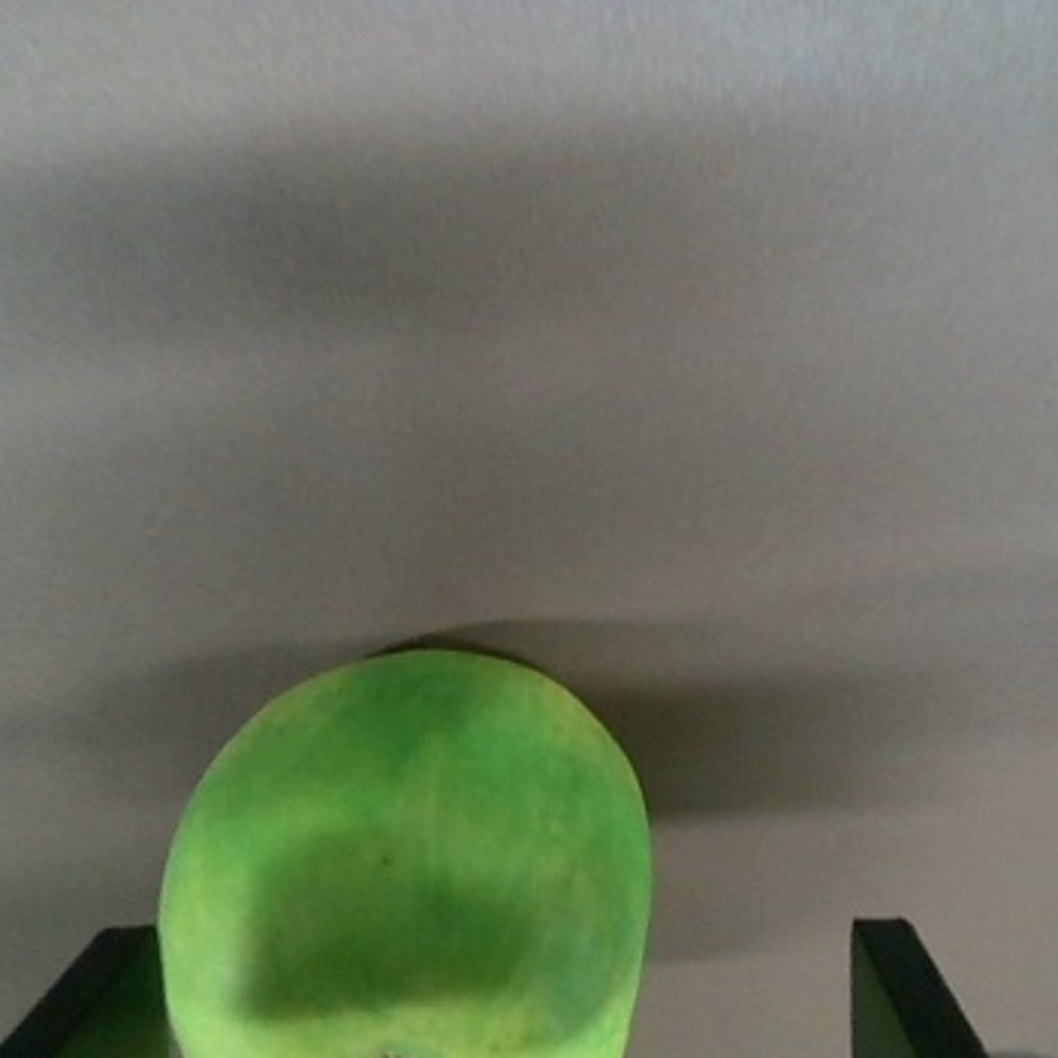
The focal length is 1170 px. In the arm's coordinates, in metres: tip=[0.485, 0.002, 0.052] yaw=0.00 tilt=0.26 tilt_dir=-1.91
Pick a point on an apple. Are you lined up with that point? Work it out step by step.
Apple: at (408, 905)
Going straight down, the gripper lands at: (509, 944)
Gap right in the picture ≈ -0.014 m
Gap up in the picture ≈ 0.007 m
Picture right, in the arm's axes = (cos(yaw), sin(yaw)) = (cos(0.00), sin(0.00)) = (1.000, 0.000)
Picture up, in the arm's axes = (-sin(yaw), cos(yaw)) = (0.000, 1.000)
Move = gap right * picture right + gap up * picture up = -0.014 * (1.000, 0.000) + 0.007 * (0.000, 1.000) = (-0.014, 0.007) m
New position = tip + move = (0.485, 0.002) + (-0.014, 0.007) = (0.471, 0.009) m
Distance to move = sqrt((-0.014)^2 + 0.007^2) = 0.016 m
Lined up (within 0.02 m)? 0.016 < 0.02, so yes
